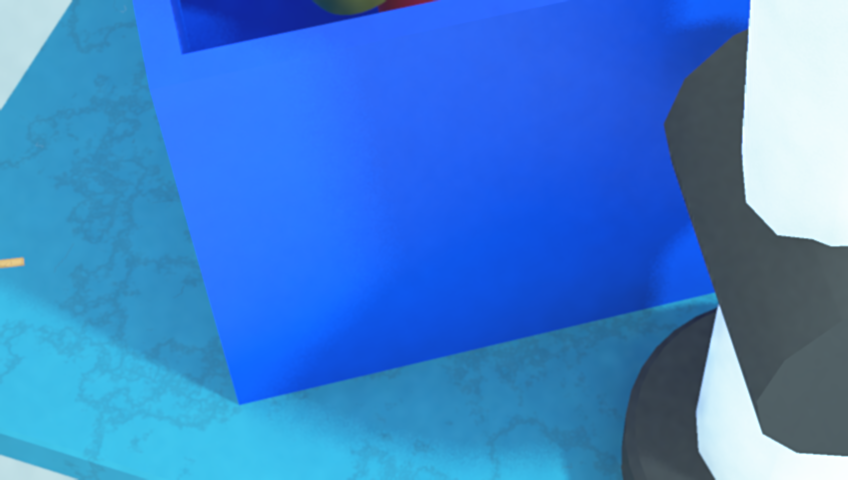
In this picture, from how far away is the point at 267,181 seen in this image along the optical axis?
58.6cm

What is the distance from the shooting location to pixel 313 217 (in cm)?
61.1

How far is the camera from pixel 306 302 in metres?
0.657

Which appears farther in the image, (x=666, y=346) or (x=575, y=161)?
(x=666, y=346)

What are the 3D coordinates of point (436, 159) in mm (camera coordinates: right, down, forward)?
(5, -31, 601)

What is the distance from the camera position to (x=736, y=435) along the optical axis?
1.968 feet

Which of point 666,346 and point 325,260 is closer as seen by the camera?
point 325,260

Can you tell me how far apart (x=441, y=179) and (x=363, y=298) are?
0.262 ft

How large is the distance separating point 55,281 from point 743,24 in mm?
361

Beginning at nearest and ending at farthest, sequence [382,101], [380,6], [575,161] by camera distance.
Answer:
[382,101]
[575,161]
[380,6]

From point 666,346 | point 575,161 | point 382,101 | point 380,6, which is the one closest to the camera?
point 382,101

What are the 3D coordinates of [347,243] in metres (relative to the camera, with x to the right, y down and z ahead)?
(-0.031, 0.001, 0.631)

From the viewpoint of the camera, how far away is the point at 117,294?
0.749 metres

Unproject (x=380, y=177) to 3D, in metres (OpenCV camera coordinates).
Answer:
(-0.017, -0.024, 0.601)

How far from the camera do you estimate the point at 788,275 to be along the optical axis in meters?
0.482

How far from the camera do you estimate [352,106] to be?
1.850 ft

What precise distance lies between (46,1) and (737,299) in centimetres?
90.9

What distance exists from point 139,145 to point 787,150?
43.2cm

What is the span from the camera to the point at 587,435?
69.4 centimetres

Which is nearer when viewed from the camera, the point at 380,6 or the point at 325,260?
the point at 325,260

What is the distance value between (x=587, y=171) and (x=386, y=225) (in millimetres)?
85

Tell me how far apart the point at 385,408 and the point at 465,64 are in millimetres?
205

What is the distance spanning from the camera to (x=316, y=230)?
0.618 meters
